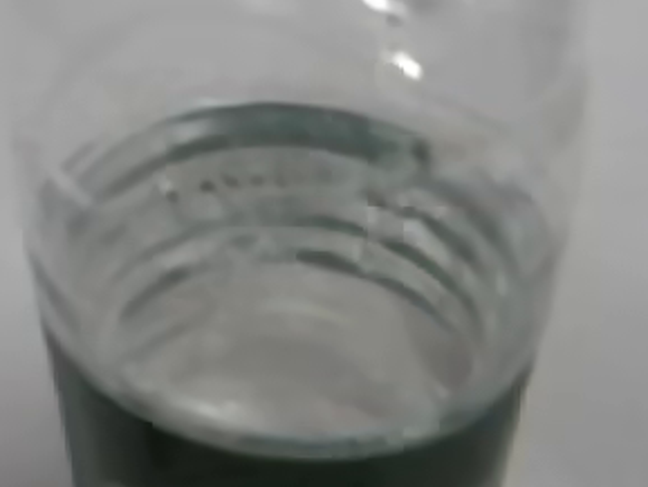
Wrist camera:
Tell me whether pixel <604, 216> is closer to the camera than pixel <543, 481>. (Y/N) Answer: N
In this picture, how far from the camera is pixel <550, 209>? Answer: 26.4 cm
How big is the depth gap between pixel <124, 30> and pixel <306, 461>? Answer: 22.1 cm
